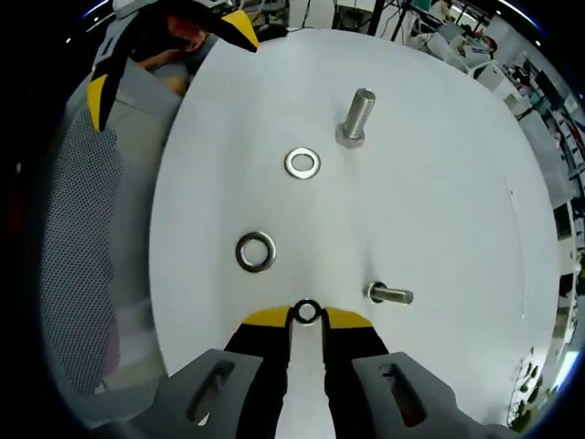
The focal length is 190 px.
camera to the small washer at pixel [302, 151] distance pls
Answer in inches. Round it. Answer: In camera coordinates, the small washer at pixel [302, 151] has a depth of 7in.
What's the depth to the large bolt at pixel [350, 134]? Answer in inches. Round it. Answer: From the lens, the large bolt at pixel [350, 134] is about 7in away.
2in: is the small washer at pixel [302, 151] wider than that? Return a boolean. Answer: False
